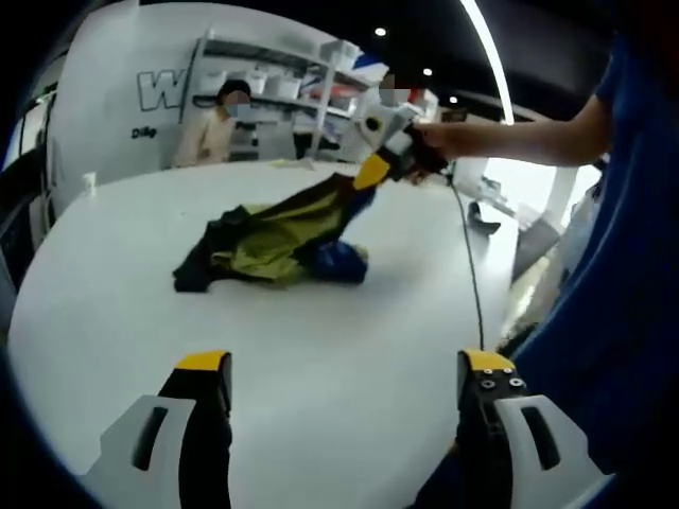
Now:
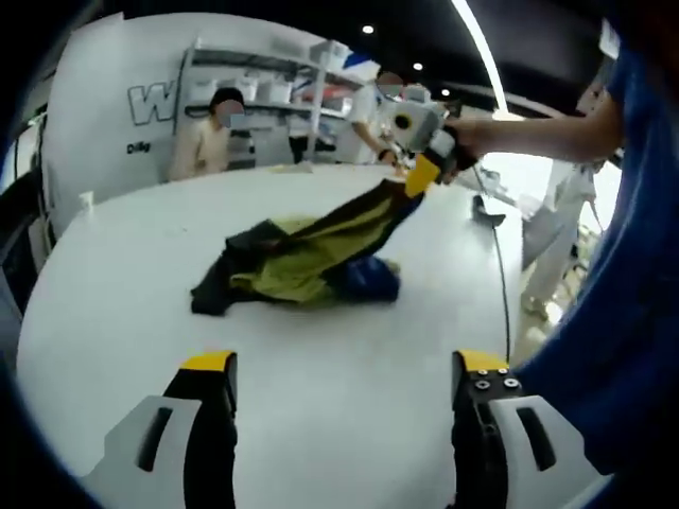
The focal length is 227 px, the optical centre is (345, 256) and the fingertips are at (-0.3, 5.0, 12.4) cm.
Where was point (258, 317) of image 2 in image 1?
[237, 294]
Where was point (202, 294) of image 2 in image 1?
[184, 273]
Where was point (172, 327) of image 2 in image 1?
[157, 305]
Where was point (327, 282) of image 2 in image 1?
[298, 262]
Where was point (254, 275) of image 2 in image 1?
[230, 253]
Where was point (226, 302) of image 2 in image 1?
[208, 280]
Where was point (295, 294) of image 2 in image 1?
[268, 271]
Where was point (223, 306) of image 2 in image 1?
[205, 283]
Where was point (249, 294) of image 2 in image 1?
[227, 271]
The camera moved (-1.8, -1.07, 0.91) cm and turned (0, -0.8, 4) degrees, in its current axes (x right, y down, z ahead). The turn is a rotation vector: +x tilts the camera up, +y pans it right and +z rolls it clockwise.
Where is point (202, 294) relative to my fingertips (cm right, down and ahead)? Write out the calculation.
Match in image 1: (184, 273)
Lens distortion: too large to triangulate
Depth by eye ≈ 24.7 cm
Right of the camera ≈ -18.4 cm
Down from the camera ≈ 4.8 cm
Offset = (right, down, depth) - fingertips = (-18.4, 4.8, 24.7) - (-0.3, 5.0, 12.4) = (-18.1, -0.2, 12.3) cm
Is that point where the fingertips would close? no
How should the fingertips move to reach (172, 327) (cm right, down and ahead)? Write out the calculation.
Match in image 1: (157, 305)
Lens distortion: too large to triangulate
Depth by eye ≈ 20.4 cm
Right of the camera ≈ -20.8 cm
Down from the camera ≈ 8.5 cm
Offset = (right, down, depth) - fingertips = (-20.8, 8.5, 20.4) - (-0.3, 5.0, 12.4) = (-20.5, 3.5, 8.0) cm
Is that point where the fingertips would close? no
